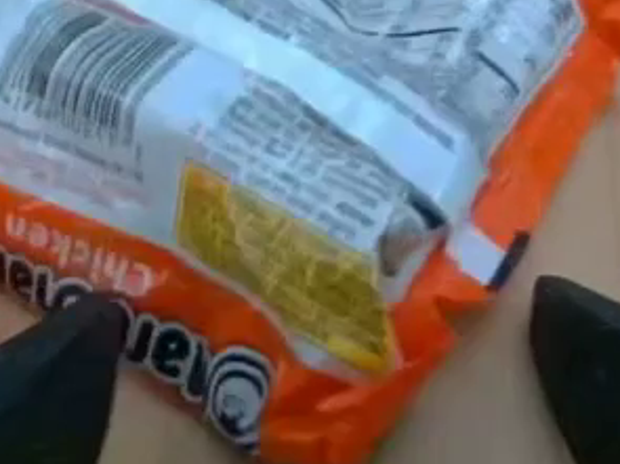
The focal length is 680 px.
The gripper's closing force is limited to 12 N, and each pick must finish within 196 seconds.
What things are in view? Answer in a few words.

A food packet, two dark gripper fingers, a tan surface

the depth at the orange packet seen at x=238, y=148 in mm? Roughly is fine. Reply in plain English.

100 mm from the camera.

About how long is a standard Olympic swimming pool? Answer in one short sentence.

A standard Olympic swimming pool is 50 metres long.

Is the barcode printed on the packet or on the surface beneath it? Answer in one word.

Packet

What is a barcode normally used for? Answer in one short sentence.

It is scanned to identify a product, such as at a checkout.

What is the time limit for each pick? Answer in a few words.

196 seconds

